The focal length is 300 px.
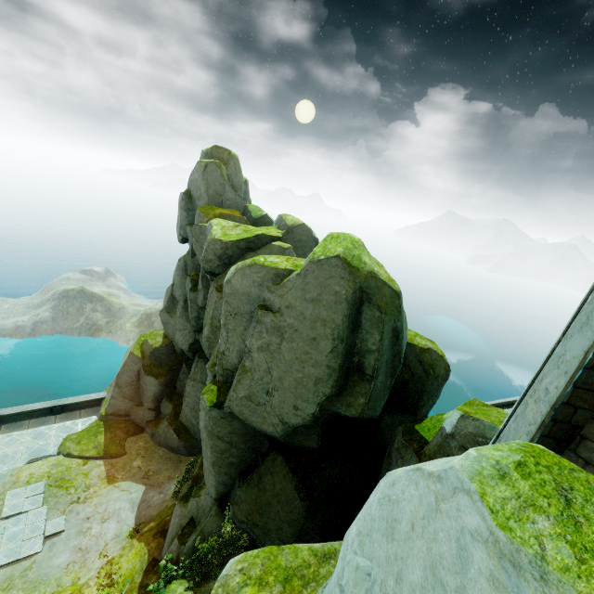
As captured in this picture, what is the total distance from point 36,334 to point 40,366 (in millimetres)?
5996

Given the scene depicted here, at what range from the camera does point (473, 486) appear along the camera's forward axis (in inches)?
78.5

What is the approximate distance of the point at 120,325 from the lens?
5394 centimetres

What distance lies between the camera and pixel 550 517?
1679 mm

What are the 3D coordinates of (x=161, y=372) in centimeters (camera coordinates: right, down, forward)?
(-1027, 571, 2242)

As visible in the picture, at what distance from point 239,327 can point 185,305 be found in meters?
13.0

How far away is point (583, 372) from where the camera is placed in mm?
4867

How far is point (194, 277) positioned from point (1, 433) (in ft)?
56.7

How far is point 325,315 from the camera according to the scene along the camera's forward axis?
23.4 ft

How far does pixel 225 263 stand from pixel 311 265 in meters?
6.19

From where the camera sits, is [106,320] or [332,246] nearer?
[332,246]

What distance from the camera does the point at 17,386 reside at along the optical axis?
142 feet

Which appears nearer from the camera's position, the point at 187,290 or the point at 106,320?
the point at 187,290

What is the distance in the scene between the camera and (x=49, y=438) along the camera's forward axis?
2056cm

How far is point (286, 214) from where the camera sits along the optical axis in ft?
51.6

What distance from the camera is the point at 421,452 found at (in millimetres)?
7672

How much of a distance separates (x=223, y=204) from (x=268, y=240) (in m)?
6.66

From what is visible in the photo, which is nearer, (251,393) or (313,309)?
(313,309)

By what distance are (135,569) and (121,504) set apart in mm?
4593

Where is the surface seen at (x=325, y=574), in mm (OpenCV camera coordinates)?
(370, 3634, 3883)

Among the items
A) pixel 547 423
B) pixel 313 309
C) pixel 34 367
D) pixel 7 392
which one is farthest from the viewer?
pixel 34 367

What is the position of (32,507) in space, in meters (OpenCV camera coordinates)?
(-14.07, 11.16, 15.77)

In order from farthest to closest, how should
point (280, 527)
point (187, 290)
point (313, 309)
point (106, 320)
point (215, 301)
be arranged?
1. point (106, 320)
2. point (187, 290)
3. point (215, 301)
4. point (280, 527)
5. point (313, 309)
